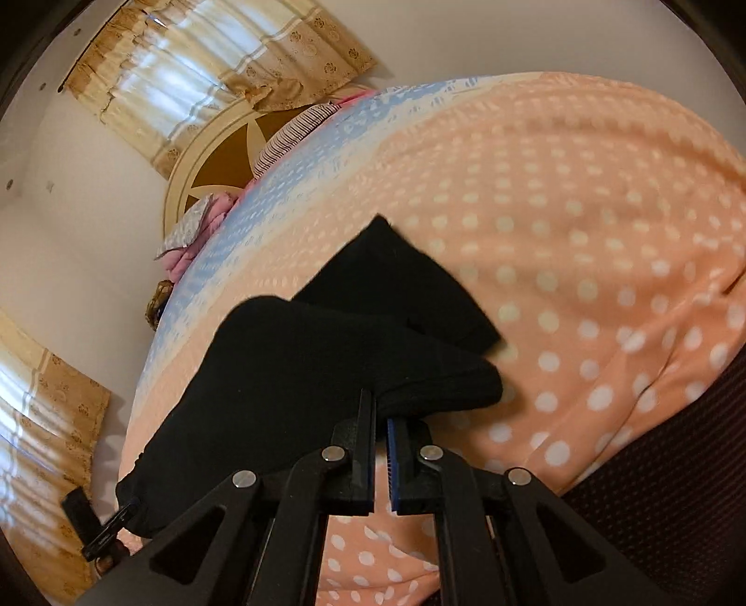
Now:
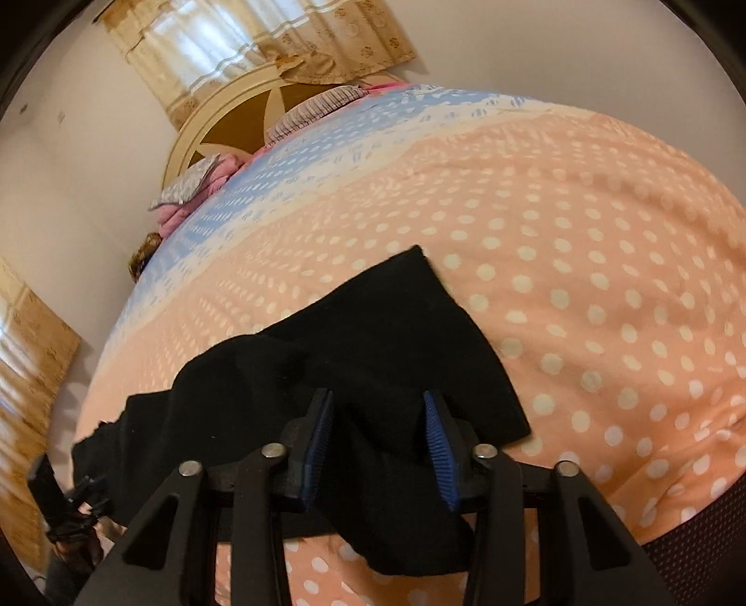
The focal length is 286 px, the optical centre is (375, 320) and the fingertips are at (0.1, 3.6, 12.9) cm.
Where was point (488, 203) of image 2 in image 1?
[438, 170]
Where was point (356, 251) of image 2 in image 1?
[338, 237]
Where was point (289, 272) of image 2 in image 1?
[289, 269]
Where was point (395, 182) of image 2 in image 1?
[367, 177]
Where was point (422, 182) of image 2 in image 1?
[388, 171]
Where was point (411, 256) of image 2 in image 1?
[374, 225]
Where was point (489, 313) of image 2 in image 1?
[446, 251]
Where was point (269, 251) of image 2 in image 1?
[271, 260]
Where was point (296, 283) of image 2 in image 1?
[294, 274]
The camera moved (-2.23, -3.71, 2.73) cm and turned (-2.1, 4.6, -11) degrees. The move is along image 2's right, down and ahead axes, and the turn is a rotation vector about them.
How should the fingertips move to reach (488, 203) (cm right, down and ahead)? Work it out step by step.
In image 1: (438, 170)
Lens distortion: large, but it has little effect on this depth
With the camera's turn undone = (438, 170) rotated by (2.1, -4.6, 11) degrees = (444, 172)
Disparity in x = 444 - 488 = -44 px
Pixels from centre = 444 - 375 = 69 px
Depth = (focal length · move right - pixels from centre · move ahead) / disparity = (286 · (-2.23) - 69 · 2.73) / (-44) = (-637.78 - 188.37) / (-44) = -826.15 / (-44) = 18.8 cm
Right of the camera ≈ 8.4 cm
Down from the camera ≈ -8.7 cm
Offset = (right, down, depth) - fingertips = (8.4, -8.7, 18.8) - (0.1, 3.6, 12.9) = (8.3, -12.3, 5.9) cm
Between the fingers? no
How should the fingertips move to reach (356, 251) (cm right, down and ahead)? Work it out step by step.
In image 1: (338, 237)
Lens distortion: too large to triangulate
Depth by eye ≈ 21.6 cm
Right of the camera = (x - centre x) · depth / focal length = (356 - 375) · 21.6 / 286 = -1.4 cm
Down from the camera = (y - centre y) · depth / focal length = (251 - 320) · 21.6 / 286 = -5.2 cm
Offset = (right, down, depth) - fingertips = (-1.4, -5.2, 21.6) - (0.1, 3.6, 12.9) = (-1.5, -8.8, 8.7) cm
Between the fingers? no
